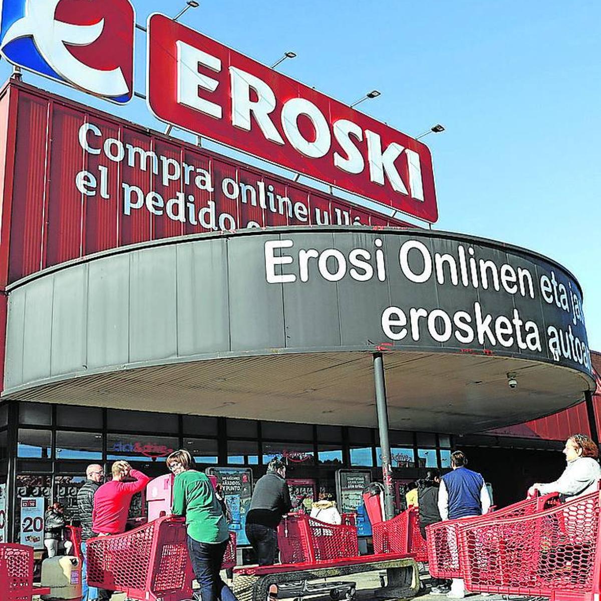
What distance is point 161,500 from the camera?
9.23 meters

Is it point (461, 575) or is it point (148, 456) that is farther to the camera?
point (148, 456)

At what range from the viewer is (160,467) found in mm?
14375

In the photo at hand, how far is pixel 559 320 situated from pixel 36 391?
8.36 meters

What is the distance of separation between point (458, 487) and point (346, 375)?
287 cm

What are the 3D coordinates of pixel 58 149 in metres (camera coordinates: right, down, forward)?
(-4.41, -2.75, 13.57)

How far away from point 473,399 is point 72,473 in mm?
7790

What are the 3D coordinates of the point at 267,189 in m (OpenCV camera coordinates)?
(-0.77, -2.62, 17.45)

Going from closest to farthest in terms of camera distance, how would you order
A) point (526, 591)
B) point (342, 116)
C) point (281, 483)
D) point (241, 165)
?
point (526, 591), point (281, 483), point (241, 165), point (342, 116)

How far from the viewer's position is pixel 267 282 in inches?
400

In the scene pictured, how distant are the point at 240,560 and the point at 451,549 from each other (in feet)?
29.3

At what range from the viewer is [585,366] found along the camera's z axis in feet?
41.6

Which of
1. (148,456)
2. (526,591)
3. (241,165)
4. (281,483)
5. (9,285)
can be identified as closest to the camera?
(526,591)

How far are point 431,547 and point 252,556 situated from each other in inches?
336

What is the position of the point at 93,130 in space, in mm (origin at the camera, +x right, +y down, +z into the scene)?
(-3965, -3256, 14234)

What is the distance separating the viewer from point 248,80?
60.6 feet

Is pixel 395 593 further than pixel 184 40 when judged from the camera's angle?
No

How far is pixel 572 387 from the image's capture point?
13773mm

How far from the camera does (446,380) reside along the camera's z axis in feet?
41.7

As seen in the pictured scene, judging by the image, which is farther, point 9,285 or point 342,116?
point 342,116

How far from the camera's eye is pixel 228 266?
404 inches

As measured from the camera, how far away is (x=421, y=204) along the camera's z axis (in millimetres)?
22641

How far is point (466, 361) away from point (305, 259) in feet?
9.93
